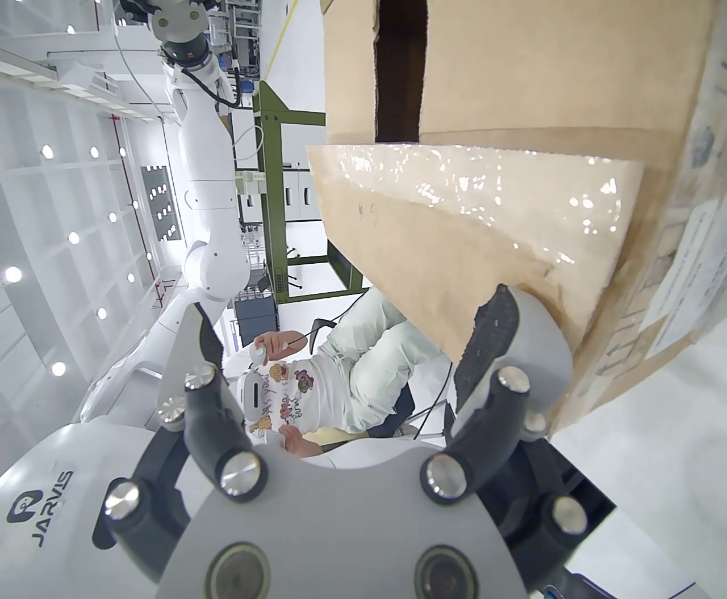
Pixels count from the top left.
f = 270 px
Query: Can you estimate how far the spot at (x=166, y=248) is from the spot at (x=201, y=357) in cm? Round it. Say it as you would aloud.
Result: Seven hundred ninety-eight centimetres
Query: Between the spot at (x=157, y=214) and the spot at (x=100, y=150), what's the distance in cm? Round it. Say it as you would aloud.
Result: One hundred sixty-five centimetres
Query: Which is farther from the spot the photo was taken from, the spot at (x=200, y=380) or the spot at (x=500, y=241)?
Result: The spot at (x=500, y=241)
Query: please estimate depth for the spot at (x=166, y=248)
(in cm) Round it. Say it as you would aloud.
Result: Six hundred fifty-seven centimetres
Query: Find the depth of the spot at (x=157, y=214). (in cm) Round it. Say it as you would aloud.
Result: Six hundred thirty-four centimetres
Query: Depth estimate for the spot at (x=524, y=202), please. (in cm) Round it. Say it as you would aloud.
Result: Nine centimetres
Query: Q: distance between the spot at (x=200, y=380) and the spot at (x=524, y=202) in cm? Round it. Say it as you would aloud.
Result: Twelve centimetres
